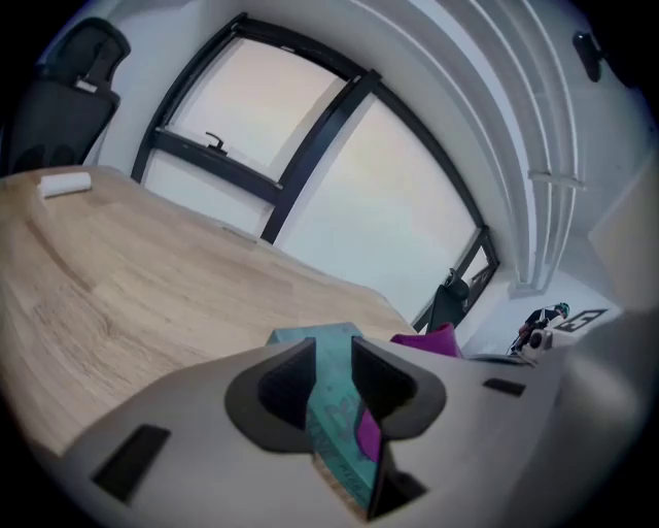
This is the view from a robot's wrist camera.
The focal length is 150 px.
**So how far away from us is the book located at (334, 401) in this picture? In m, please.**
0.126m.

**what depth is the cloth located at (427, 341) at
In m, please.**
0.108m.

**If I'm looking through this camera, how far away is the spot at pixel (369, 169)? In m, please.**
0.810m.

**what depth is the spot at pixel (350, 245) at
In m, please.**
0.972m.

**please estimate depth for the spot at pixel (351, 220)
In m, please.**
0.909m.

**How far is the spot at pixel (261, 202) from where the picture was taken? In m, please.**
0.736m.

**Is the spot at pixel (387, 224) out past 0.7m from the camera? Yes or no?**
Yes.

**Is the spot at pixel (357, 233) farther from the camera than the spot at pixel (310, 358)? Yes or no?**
Yes.

